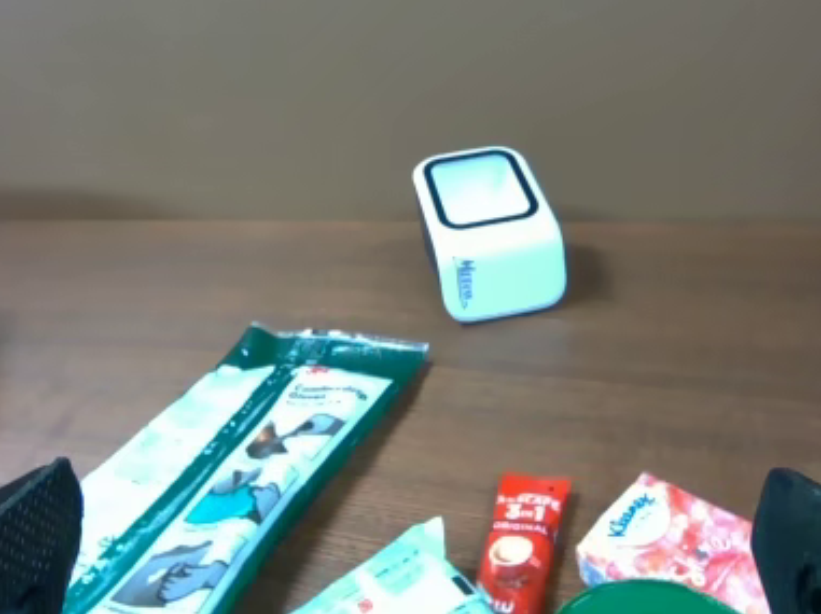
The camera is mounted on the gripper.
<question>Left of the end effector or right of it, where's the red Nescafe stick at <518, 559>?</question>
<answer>right</answer>
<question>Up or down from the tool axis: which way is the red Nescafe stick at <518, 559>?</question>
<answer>down</answer>
